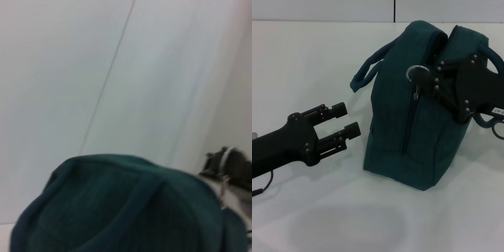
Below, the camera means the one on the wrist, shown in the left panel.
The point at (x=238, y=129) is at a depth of 1682 mm.
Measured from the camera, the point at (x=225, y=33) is 1453 mm away.
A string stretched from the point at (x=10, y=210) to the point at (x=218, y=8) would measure 1068 mm.
